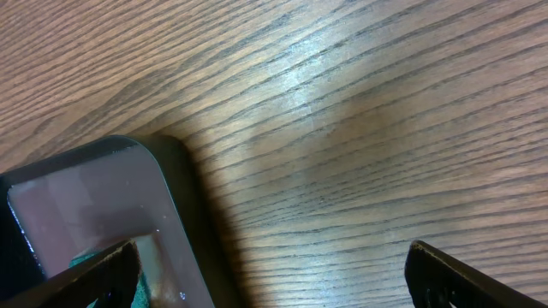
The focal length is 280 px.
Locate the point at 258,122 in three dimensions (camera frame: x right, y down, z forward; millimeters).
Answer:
(-8, -19, 173)

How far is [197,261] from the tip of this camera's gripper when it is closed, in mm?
82

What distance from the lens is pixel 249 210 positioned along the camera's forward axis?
0.619ft

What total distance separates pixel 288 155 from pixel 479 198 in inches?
4.43

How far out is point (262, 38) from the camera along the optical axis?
0.161m

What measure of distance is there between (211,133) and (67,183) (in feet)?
0.418

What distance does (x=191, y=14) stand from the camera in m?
0.166

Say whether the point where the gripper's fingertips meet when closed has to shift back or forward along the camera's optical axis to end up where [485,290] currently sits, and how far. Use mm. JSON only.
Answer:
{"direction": "back", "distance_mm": 33}

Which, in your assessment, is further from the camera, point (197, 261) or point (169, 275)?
point (169, 275)

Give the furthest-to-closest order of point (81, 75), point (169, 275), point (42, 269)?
point (42, 269) → point (169, 275) → point (81, 75)

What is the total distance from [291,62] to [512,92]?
0.117 meters

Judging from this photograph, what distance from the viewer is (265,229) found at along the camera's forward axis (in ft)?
0.622

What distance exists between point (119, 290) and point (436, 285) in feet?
0.307

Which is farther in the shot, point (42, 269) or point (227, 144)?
point (42, 269)

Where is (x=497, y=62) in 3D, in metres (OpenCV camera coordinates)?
(0.115, -0.046, 0.141)

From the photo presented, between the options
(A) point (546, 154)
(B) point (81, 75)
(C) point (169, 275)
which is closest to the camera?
(A) point (546, 154)

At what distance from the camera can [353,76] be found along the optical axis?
0.512ft

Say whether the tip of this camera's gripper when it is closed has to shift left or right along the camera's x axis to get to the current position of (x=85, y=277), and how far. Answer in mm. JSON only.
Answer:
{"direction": "left", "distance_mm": 46}

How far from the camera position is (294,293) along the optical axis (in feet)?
0.646

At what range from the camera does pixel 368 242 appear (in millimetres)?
177

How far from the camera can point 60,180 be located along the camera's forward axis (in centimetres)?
21.2

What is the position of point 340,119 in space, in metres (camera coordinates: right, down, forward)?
(0.040, -0.020, 0.163)

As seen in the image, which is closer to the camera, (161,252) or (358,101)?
(358,101)

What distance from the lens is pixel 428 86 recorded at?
0.150 metres

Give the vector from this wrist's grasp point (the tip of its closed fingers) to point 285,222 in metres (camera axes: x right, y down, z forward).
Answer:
(0.010, 0.012, 0.091)

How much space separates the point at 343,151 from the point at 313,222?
50 mm

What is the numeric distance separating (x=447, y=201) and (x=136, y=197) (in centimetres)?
20.5
